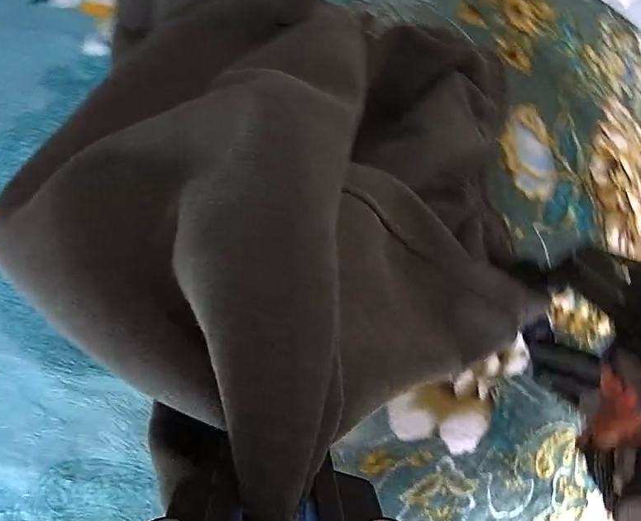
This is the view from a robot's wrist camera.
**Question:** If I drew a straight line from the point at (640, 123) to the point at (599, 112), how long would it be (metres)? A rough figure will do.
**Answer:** About 0.11 metres.

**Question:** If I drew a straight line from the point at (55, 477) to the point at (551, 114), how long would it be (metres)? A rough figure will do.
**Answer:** About 0.58 metres.

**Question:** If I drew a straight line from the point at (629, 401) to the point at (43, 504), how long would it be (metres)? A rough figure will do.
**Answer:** About 0.39 metres.

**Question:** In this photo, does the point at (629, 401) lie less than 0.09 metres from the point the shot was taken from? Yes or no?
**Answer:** No.

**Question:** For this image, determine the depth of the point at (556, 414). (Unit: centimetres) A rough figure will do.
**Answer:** About 50 centimetres.

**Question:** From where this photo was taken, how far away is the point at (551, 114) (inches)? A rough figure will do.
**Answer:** About 20 inches.

